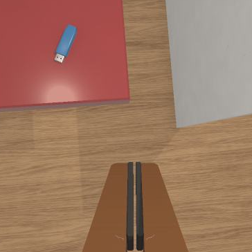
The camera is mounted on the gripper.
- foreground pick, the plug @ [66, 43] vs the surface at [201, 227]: The plug @ [66, 43].
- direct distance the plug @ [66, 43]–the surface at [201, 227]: 1031 mm.
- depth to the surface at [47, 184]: 1034 mm.
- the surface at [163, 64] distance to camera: 1077 mm.
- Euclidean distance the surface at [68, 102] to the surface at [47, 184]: 874 mm.
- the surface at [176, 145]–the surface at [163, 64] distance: 359 mm.
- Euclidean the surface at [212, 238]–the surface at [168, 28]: 943 mm.
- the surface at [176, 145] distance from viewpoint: 1059 mm.
